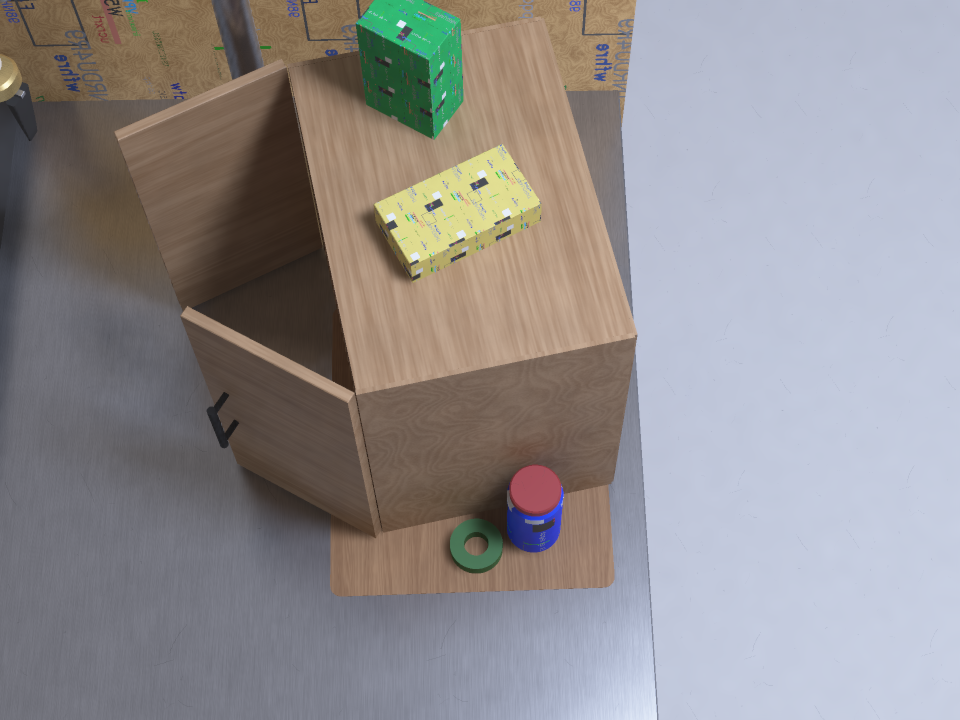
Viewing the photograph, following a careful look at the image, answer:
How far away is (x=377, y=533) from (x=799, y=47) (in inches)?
74.39

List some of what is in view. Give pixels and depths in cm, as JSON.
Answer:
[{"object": "box", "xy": [411, 63], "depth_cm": 177.3}, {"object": "jar", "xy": [534, 508], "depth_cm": 199.6}]

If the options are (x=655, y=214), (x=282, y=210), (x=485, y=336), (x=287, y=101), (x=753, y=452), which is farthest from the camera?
(x=655, y=214)

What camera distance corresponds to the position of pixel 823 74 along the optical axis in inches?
139.02

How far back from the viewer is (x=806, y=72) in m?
3.534

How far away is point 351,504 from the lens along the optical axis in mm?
2059

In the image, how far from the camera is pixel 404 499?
204.9cm

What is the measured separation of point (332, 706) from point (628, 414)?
55.2cm

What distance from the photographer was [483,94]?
75.33 inches

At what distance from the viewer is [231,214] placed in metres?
2.138

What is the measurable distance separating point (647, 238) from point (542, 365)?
1620mm

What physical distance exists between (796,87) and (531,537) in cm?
177.2

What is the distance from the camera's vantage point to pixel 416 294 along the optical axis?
180.0 centimetres

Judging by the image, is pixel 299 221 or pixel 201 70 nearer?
pixel 299 221

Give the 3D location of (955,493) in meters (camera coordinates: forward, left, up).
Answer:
(3.110, -0.904, -0.254)

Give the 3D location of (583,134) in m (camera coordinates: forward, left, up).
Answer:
(2.403, -0.152, 0.331)

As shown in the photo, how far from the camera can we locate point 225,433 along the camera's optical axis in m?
2.007

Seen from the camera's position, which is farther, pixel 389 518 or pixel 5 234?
pixel 5 234
